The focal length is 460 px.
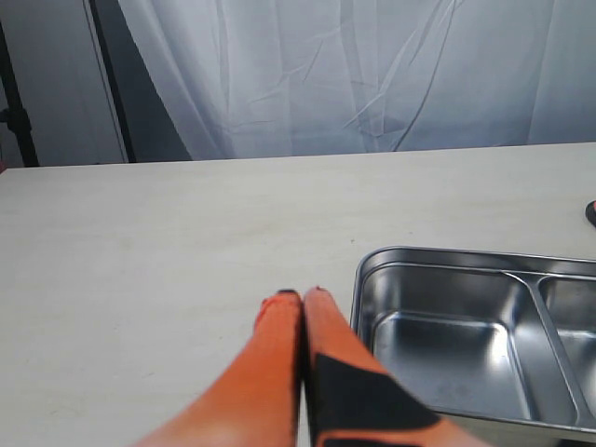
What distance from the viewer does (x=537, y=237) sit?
49.4 cm

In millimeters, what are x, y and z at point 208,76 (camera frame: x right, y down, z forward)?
(-142, -202, 737)

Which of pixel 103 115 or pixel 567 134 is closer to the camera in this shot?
pixel 567 134

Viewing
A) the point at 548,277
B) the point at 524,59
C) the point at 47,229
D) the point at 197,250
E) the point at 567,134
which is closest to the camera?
the point at 548,277

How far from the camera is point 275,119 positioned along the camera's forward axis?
760mm

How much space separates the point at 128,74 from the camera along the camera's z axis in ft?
3.248

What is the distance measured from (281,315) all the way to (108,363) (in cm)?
32.2

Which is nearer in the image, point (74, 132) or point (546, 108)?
point (546, 108)

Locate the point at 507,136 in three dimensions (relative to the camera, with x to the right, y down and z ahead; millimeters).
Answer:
(358, -112, 783)

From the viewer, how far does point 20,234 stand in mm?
539

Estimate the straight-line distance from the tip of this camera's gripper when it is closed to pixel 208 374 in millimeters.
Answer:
263

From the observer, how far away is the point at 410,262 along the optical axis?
37.5cm

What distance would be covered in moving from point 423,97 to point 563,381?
0.548m

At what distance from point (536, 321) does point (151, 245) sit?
377 millimetres

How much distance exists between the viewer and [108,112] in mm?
1026

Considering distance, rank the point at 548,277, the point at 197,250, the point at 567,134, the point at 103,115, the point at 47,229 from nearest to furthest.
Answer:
the point at 548,277 → the point at 197,250 → the point at 47,229 → the point at 567,134 → the point at 103,115

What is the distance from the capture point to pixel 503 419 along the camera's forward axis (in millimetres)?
244

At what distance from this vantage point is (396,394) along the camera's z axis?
7.2 cm

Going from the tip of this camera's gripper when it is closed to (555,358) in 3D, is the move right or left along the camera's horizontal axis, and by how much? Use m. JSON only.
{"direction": "right", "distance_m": 0.162}

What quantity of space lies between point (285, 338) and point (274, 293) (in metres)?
0.343

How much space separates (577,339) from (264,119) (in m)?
0.539

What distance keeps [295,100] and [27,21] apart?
59.2 cm

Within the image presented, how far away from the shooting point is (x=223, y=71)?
2.390 ft

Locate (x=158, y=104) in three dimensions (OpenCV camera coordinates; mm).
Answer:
(-240, -171, 802)

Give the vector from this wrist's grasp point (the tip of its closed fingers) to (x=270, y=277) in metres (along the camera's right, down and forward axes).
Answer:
(-0.027, 0.042, 0.329)

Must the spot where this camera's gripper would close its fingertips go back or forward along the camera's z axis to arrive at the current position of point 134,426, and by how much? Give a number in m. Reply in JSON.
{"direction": "forward", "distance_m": 0.198}

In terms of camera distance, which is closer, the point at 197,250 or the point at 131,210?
the point at 197,250
